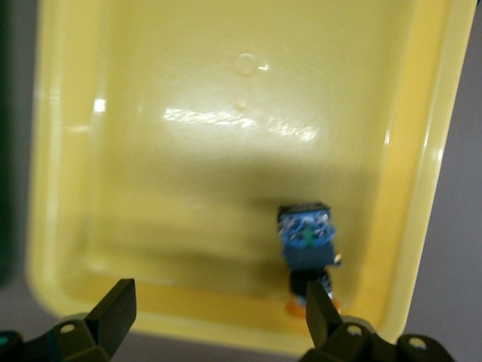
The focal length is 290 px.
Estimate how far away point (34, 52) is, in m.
0.218
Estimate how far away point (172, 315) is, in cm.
20.8
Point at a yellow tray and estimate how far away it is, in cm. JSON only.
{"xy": [150, 188], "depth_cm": 22.5}
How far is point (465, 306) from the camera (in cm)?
22.9
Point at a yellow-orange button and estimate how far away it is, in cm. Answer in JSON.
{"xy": [298, 309], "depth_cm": 21.2}
